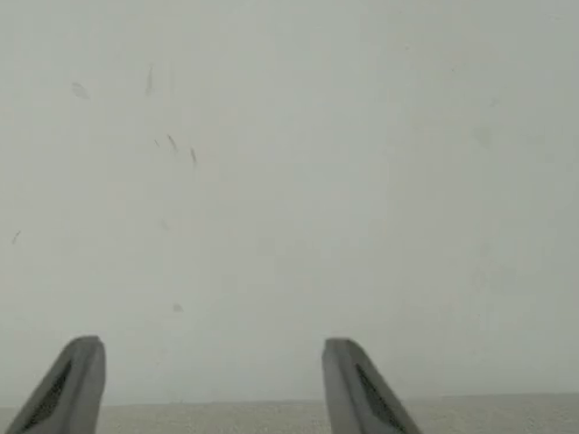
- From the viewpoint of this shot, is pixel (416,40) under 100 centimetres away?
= yes
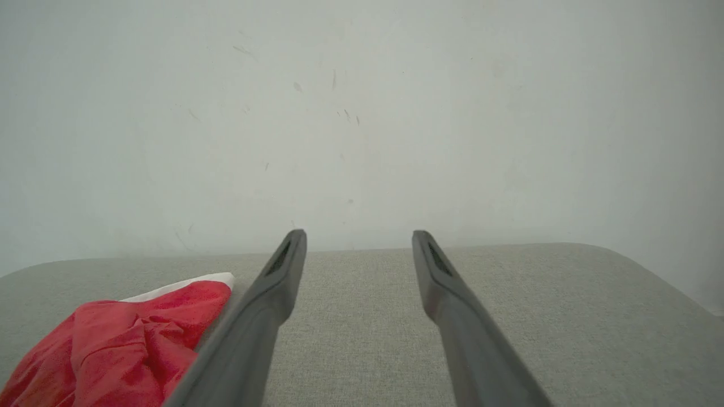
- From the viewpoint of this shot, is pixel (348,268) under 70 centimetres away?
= yes
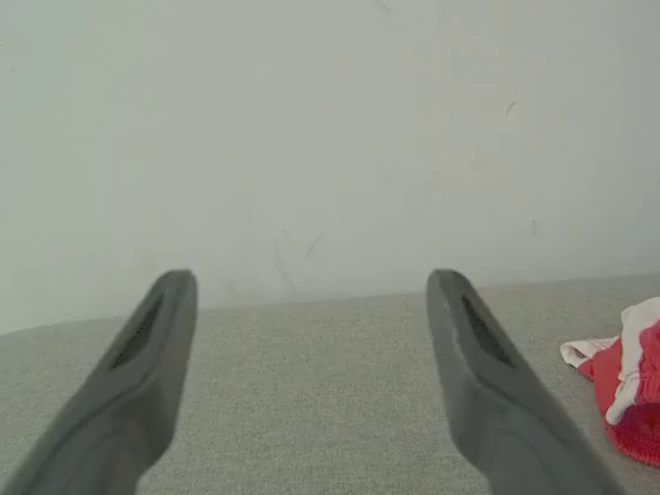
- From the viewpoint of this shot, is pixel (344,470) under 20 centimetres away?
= no
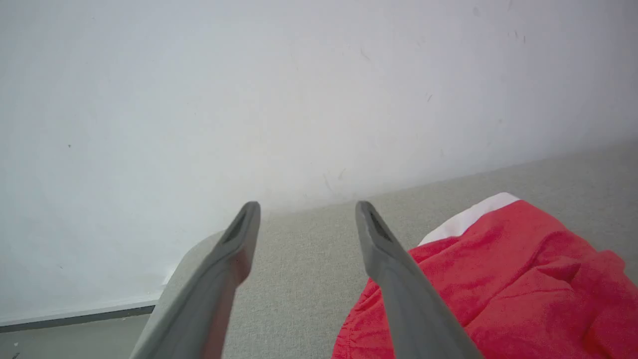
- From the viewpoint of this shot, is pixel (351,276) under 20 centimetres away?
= no
